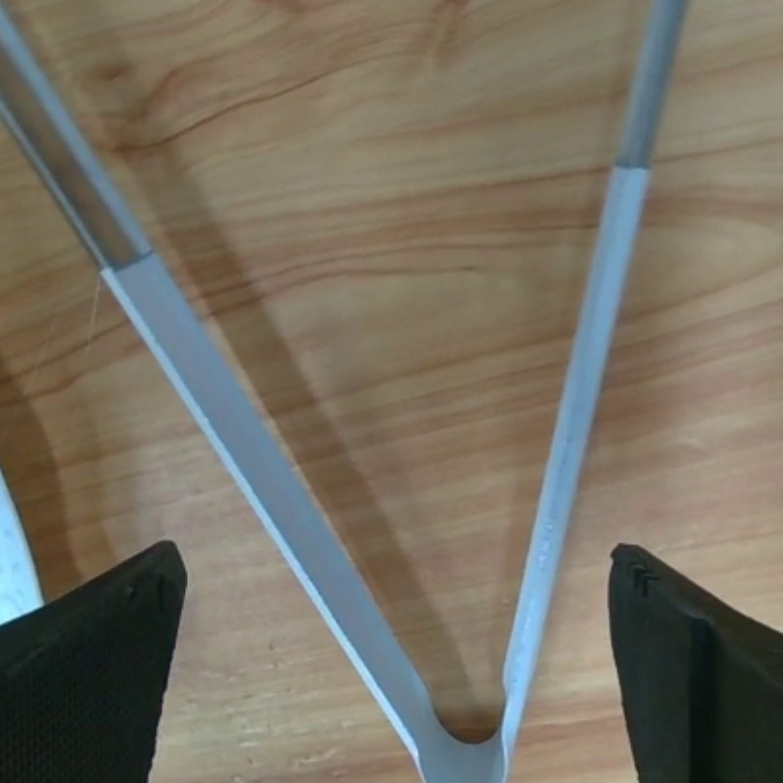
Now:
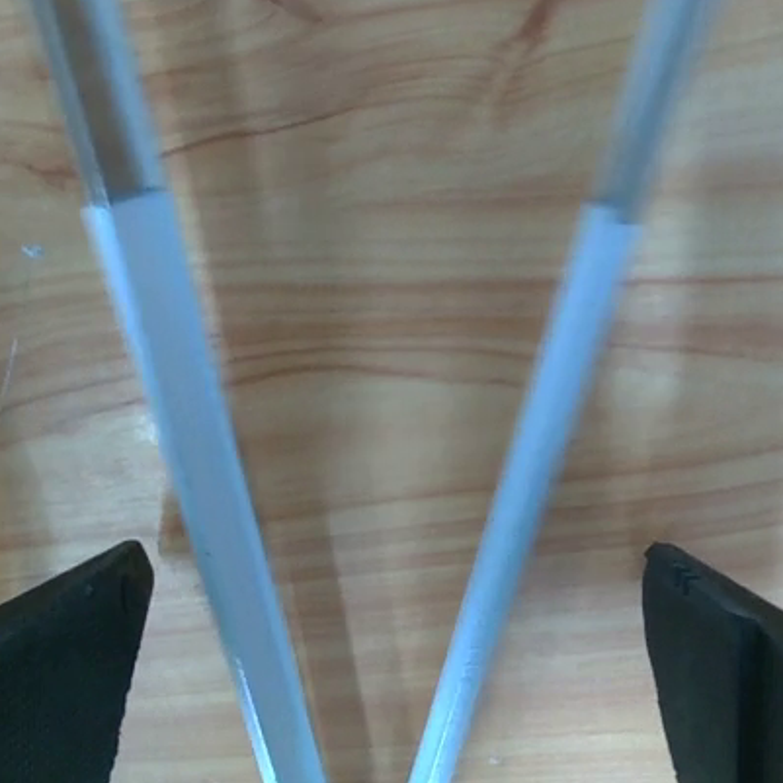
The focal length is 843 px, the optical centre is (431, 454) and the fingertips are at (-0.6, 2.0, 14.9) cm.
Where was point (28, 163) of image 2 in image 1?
[101, 143]
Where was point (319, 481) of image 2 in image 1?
[337, 369]
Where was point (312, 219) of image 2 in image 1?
[311, 159]
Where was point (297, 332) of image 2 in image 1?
[310, 249]
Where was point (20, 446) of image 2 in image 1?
[107, 367]
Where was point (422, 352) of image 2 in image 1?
[407, 252]
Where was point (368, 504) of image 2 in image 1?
[372, 385]
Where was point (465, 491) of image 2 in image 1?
[444, 364]
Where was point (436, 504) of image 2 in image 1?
[422, 379]
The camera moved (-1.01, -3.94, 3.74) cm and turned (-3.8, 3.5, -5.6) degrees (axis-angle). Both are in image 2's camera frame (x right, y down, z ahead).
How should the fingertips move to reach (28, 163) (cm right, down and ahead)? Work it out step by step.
Same point in image 1: (101, 143)
Lens distortion: small
With the camera's turn undone = (101, 143) rotated by (3.8, -3.5, 5.6) degrees = (66, 33)
Disparity in y = 33 - 163 = -130 px
Pixels from centre = 33 - 454 = -421 px
Depth = (focal length * move down - pixels from centre * move ahead) / disparity = (843 * (-3.94) - (-421) * 3.74) / (-130) = (-3321.42 - (-1574.54)) / (-130) = -1746.88 / (-130) = 13.4 cm
Right of the camera = (x - centre x) * depth / focal length = (28 - 431) * 13.4 / 843 = -6.4 cm
Down from the camera = (y - centre y) * depth / focal length = (163 - 454) * 13.4 / 843 = -4.6 cm
Offset = (right, down, depth) - fingertips = (-6.4, -4.6, 13.4) - (-0.6, 2.0, 14.9) = (-5.8, -6.6, -1.5) cm
If I closed now, would that point be between the fingertips? no
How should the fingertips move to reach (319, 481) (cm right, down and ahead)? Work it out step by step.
Same point in image 1: (337, 369)
Lens distortion: small
With the camera's turn undone = (337, 369) rotated by (3.8, -3.5, 5.6) degrees = (295, 300)
Disparity in y = 300 - 481 = -181 px
Pixels from centre = 300 - 454 = -154 px
Depth = (focal length * move down - pixels from centre * move ahead) / disparity = (843 * (-3.94) - (-154) * 3.74) / (-181) = (-3321.42 - (-575.96)) / (-181) = -2745.46 / (-181) = 15.2 cm
Right of the camera = (x - centre x) * depth / focal length = (319 - 431) * 15.2 / 843 = -2.0 cm
Down from the camera = (y - centre y) * depth / focal length = (481 - 454) * 15.2 / 843 = 0.5 cm
Offset = (right, down, depth) - fingertips = (-2.0, 0.5, 15.2) - (-0.6, 2.0, 14.9) = (-1.4, -1.5, 0.3) cm
If I closed now, would that point be between the fingertips? maybe
